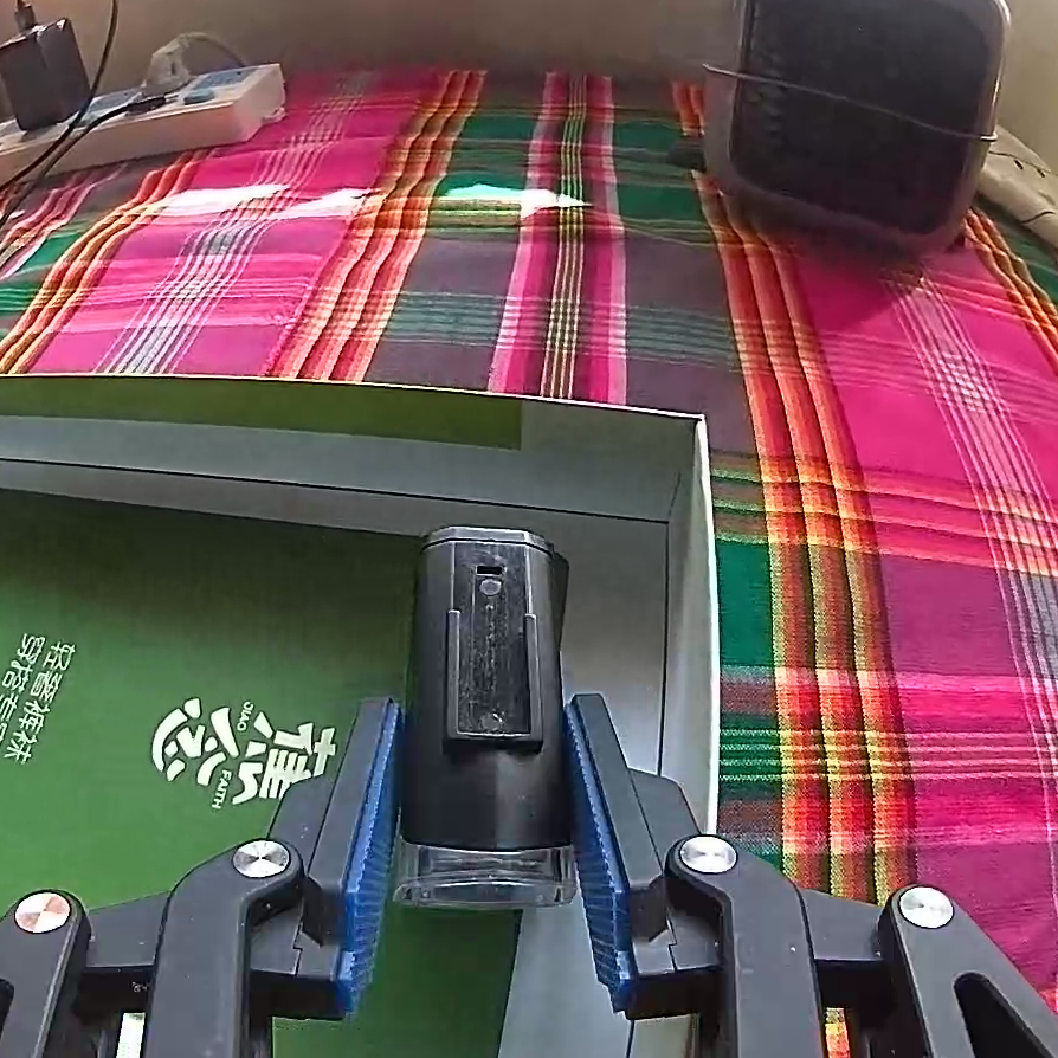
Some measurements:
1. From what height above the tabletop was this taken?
0.137m
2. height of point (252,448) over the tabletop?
0.016m
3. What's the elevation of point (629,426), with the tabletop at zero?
0.033m
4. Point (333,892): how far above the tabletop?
0.057m
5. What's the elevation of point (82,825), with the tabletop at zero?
0.000m
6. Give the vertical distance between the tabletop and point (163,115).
0.023m
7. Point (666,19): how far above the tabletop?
0.041m
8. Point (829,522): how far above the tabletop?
0.000m
